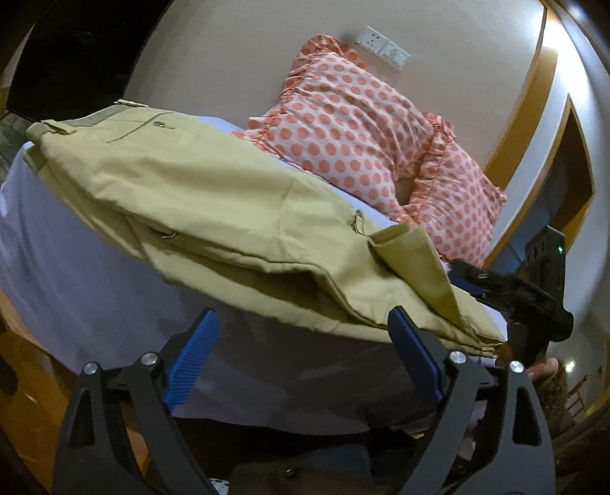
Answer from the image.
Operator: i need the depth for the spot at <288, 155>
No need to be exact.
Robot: 0.49 meters
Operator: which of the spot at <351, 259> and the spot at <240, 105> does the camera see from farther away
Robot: the spot at <240, 105>
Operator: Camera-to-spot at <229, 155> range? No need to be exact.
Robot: 0.19 meters
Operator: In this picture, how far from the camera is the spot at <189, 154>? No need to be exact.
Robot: 0.16 meters
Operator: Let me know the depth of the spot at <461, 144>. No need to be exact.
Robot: 0.66 meters
